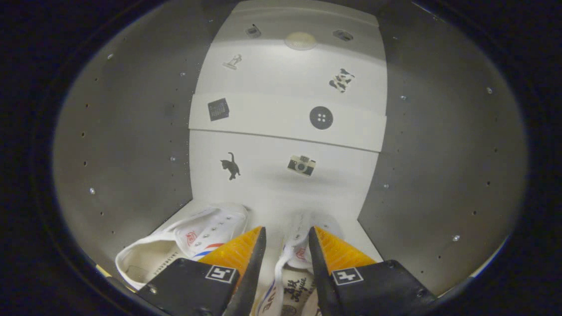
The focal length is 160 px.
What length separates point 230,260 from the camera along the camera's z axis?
85 millimetres

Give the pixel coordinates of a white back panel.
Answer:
(288, 118)

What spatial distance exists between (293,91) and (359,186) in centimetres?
20.9

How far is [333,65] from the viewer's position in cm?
20.6

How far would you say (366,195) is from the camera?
0.26 m

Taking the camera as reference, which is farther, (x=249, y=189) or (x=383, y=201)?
(x=249, y=189)

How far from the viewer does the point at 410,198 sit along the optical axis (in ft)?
0.47

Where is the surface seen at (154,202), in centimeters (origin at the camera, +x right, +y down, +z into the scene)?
(-18.8, 7.2, 17.2)

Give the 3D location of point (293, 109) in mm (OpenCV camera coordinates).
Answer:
(18, -82, 228)

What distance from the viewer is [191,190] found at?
0.904 ft

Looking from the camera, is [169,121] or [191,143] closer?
[169,121]

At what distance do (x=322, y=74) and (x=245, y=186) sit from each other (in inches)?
9.60

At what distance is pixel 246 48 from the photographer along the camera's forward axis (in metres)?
0.20

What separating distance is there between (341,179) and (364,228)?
11.6 centimetres

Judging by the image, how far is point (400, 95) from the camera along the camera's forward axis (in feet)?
0.58

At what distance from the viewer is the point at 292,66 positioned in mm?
211

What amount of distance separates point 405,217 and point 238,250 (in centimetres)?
19.7
